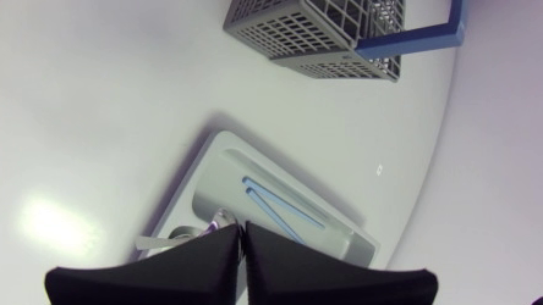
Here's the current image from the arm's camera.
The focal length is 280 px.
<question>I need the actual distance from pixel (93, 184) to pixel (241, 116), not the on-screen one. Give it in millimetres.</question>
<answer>I get 164 millimetres.</answer>
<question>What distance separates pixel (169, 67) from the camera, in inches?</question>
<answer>9.2 inches from the camera.</answer>
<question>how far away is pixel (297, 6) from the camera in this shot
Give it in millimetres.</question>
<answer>The depth is 175 millimetres.</answer>
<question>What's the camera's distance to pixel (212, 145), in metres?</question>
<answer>About 0.241 metres from the camera.</answer>
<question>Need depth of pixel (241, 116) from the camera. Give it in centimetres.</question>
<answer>It's 29.1 centimetres away.</answer>
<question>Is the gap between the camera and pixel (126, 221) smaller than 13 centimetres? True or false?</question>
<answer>False.</answer>
